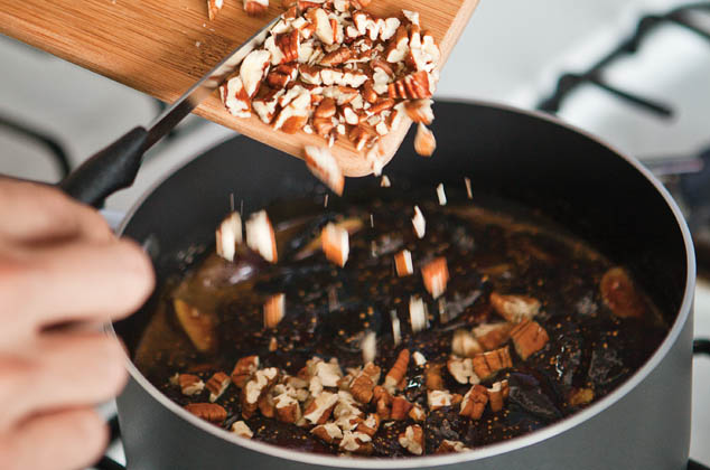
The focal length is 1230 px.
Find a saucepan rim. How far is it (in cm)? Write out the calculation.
Location: (487, 449)
Edge pixels: (196, 426), (693, 288)
Span in the image = √((693 - 196)² + (426 - 288)²) = 516 px
Actual span ≈ 17.5 cm
Distance from the camera = focal length · actual span / span in the image = 1230 · 17.5 / 516 = 41.7 cm
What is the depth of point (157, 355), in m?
0.549
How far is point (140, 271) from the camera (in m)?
0.362
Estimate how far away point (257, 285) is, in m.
0.583
